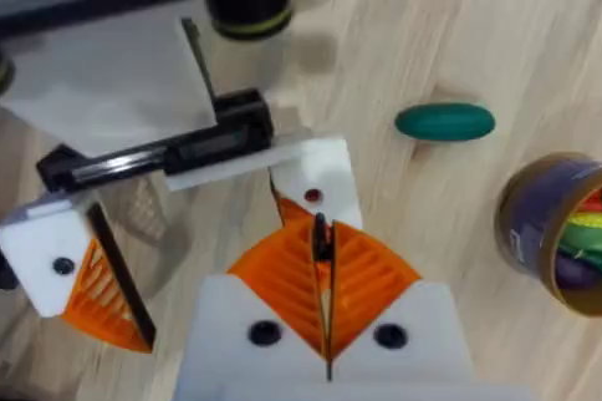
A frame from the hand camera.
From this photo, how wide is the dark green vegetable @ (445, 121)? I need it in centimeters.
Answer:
Around 3.4 cm, I'd say.
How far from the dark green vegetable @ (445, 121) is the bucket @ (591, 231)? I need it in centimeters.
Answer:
15.5 cm or so.
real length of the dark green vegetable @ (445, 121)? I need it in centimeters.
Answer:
I'd put the dark green vegetable @ (445, 121) at 9.0 cm.
